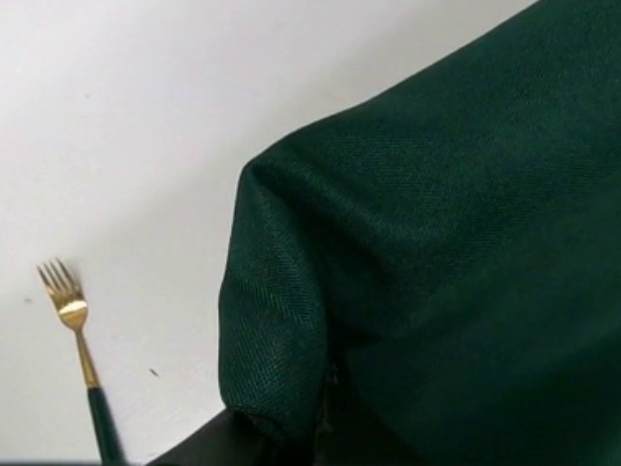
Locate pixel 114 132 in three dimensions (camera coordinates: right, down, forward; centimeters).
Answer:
(-17.0, -8.6, 57.0)

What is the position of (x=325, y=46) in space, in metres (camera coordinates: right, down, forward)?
(0.013, -0.160, 0.564)

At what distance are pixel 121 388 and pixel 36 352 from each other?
0.263ft

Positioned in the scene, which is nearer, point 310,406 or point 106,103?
point 310,406

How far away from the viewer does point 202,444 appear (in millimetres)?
86

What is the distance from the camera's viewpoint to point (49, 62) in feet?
1.96

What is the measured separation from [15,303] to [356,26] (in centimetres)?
37.3

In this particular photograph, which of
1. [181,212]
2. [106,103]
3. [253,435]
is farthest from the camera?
[106,103]

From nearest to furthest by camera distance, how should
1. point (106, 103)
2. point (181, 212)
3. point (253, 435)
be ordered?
point (253, 435) < point (181, 212) < point (106, 103)

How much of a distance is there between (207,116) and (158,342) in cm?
19.7

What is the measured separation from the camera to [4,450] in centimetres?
50.6

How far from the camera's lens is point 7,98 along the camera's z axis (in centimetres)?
59.5

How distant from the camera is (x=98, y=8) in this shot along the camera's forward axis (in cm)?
60.7

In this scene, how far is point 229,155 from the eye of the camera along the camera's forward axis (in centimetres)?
54.8

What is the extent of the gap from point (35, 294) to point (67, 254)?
4.2 centimetres

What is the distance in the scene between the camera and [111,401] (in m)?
0.51

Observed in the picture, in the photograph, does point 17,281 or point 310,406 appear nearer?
point 310,406

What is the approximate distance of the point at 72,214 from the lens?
1.820ft

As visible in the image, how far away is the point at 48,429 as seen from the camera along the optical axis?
0.51 metres

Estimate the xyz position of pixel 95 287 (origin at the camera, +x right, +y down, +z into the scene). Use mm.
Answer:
(-177, 46, 534)

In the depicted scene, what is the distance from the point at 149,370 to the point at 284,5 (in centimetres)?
33.5

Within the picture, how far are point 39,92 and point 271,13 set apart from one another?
0.22 meters

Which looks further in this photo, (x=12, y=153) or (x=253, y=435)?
(x=12, y=153)
